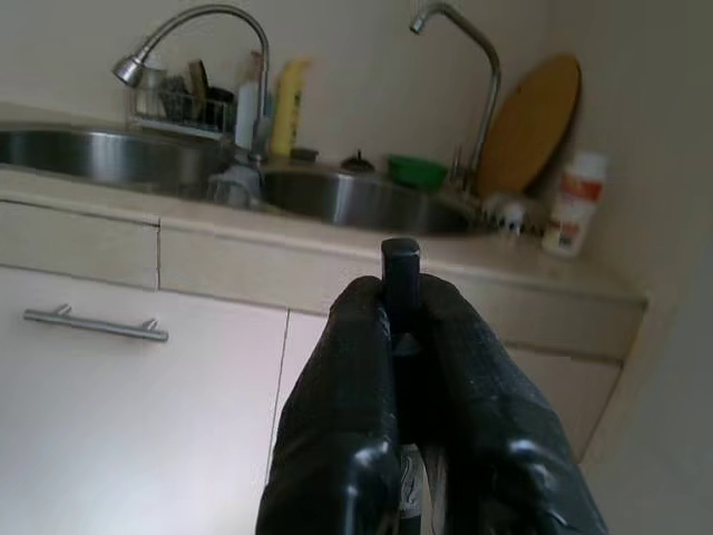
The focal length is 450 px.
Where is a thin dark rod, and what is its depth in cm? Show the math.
Position in the image: (400, 268)
Edges: (400, 237), (400, 329)
Apparent size = 329 − 237 = 92 px
True size ≈ 1.7 cm
Depth = focal length × true size / apparent size = 450 × 1.7 / 92 = 8.3 cm
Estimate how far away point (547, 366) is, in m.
0.514
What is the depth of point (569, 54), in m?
0.777
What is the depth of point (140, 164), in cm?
87.6
